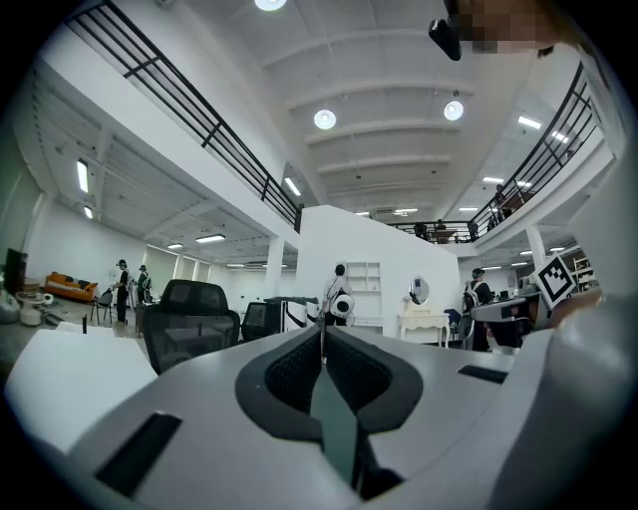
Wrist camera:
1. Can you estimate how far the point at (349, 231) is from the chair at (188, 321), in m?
Approximately 3.43 metres
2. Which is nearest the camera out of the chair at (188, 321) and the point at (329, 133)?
The chair at (188, 321)
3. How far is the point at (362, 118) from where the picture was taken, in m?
Approximately 3.61 metres
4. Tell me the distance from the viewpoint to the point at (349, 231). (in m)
Approximately 3.59 metres
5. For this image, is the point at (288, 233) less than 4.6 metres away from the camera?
Yes
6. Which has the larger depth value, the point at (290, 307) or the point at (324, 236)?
The point at (324, 236)
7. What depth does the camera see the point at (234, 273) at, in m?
Approximately 6.50 metres
